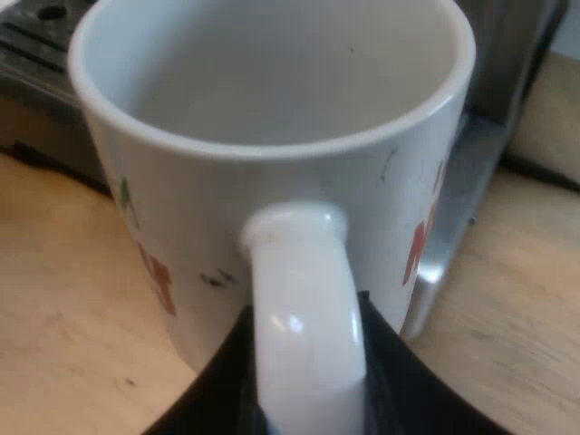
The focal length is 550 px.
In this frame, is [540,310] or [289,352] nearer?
[289,352]

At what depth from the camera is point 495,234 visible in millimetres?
333

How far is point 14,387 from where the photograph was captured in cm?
25.7

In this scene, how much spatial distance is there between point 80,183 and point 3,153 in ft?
0.183

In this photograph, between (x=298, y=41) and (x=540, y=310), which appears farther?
(x=540, y=310)

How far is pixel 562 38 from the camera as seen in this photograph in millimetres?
317

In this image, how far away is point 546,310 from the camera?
0.982ft

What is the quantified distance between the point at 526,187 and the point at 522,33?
120 millimetres

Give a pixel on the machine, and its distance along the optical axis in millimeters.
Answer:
[453, 208], 269 millimeters

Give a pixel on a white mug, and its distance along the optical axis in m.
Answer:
(272,136), 0.173 m

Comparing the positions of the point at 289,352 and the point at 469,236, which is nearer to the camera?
the point at 289,352

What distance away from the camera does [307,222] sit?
0.094 meters

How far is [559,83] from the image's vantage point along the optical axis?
31.5cm

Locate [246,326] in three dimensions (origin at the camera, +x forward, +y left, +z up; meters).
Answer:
(0.084, 0.008, -0.015)

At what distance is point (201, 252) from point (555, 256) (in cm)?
27.5

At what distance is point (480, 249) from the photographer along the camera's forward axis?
12.79 inches

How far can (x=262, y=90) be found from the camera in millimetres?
164

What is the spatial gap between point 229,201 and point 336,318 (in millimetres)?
29

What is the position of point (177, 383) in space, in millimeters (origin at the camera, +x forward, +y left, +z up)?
(262, 57, -74)
